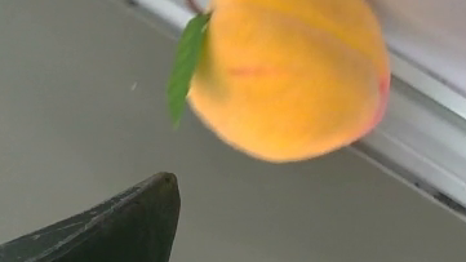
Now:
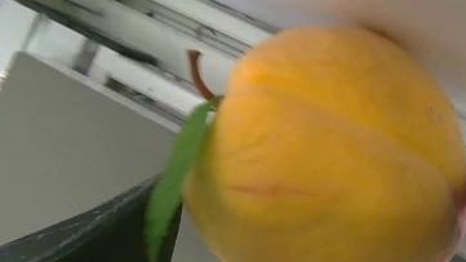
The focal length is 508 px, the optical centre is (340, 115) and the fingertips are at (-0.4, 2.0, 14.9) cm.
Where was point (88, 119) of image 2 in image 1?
[81, 11]
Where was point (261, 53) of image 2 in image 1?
out of view
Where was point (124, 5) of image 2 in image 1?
out of view
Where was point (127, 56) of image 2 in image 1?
out of view
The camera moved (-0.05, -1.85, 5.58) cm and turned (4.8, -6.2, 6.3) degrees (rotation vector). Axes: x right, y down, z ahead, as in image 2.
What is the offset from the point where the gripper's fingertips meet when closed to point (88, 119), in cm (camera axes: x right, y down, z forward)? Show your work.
Match in image 1: (81, 11)
Lens distortion: small
Without the rotation = (81, 11) rotated by (-4.8, 6.2, -6.3) degrees = (142, 83)
Shift in x = 142 − 88 = 54 px
Pixels from centre = 142 − 340 = -198 px
Depth = (focal length × move right − pixels from centre × move ahead) ÷ shift = (508 × (-0.05) − (-198) × 5.58) ÷ 54 = (-25.4 − (-1104.84)) ÷ 54 = 1079.44 ÷ 54 = 20.0 cm
Right of the camera = (x − centre x) × depth ÷ focal length = (88 − 340) × 20.0 ÷ 508 = -9.9 cm
Down from the camera = (y − centre y) × depth ÷ focal length = (119 − 115) × 20.0 ÷ 508 = 0.2 cm
Offset = (right, down, depth) − fingertips = (-9.9, 0.2, 20.0) − (-0.4, 2.0, 14.9) = (-9.5, -1.8, 5.1) cm
Between the fingers? no
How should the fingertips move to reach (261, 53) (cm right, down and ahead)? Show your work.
Match in image 1: out of view, so can't triangulate
Depth by eye ≈ 13.0 cm
Right of the camera = (x − centre x) × depth ÷ focal length = (261 − 340) × 13.0 ÷ 508 = -2.0 cm
Down from the camera = (y − centre y) × depth ÷ focal length = (53 − 115) × 13.0 ÷ 508 = -1.6 cm
Offset = (right, down, depth) − fingertips = (-2.0, -1.6, 13.0) − (-0.4, 2.0, 14.9) = (-1.6, -3.6, -1.9) cm
Between the fingers? no
